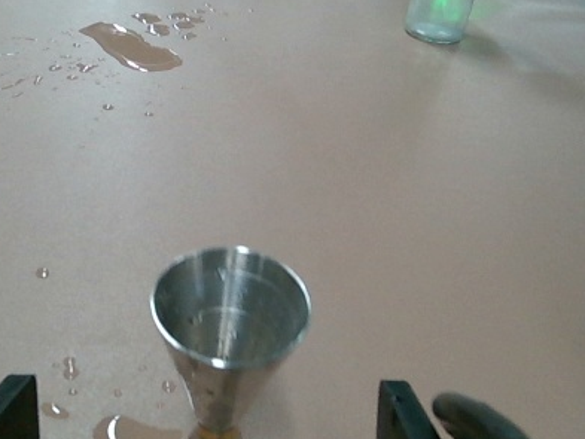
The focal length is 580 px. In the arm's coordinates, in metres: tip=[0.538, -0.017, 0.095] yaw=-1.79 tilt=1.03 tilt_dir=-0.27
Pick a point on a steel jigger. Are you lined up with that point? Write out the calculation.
Steel jigger: pixel (224, 384)
Where the gripper would land if it went straight down: (208, 408)
Gap right in the picture ≈ 0.004 m
Gap up in the picture ≈ 0.004 m
Picture right, in the arm's axes = (cos(yaw), sin(yaw)) = (cos(-1.79), sin(-1.79)) = (-0.217, -0.976)
Picture up, in the arm's axes = (-sin(yaw), cos(yaw)) = (0.976, -0.217)
Move = gap right * picture right + gap up * picture up = 0.004 * (-0.217, -0.976) + 0.004 * (0.976, -0.217) = (0.003, -0.005) m
Target = tip + move = (0.538, -0.017) + (0.003, -0.005) = (0.541, -0.022) m
Length of the move = sqrt(0.003^2 + (-0.005)^2) = 0.006 m
Lined up (within 0.02 m)? 0.006 < 0.02, so yes
